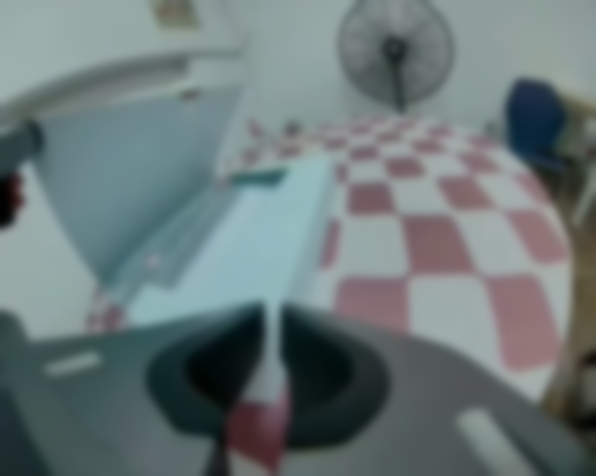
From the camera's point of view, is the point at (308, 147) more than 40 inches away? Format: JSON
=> {"estimate": false}
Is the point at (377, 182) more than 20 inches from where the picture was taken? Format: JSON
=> {"estimate": false}
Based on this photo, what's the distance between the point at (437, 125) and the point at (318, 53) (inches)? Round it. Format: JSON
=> {"estimate_in": 56}
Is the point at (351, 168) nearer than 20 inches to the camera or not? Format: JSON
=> {"estimate": true}
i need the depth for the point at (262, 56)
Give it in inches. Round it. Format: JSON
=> {"estimate_in": 47}
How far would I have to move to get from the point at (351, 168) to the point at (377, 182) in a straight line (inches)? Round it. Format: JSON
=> {"estimate_in": 3}
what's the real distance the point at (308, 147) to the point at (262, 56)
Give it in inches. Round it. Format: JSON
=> {"estimate_in": 61}
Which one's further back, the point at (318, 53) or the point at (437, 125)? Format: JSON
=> {"estimate": "point at (318, 53)"}
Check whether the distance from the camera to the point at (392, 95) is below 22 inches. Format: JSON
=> {"estimate": false}
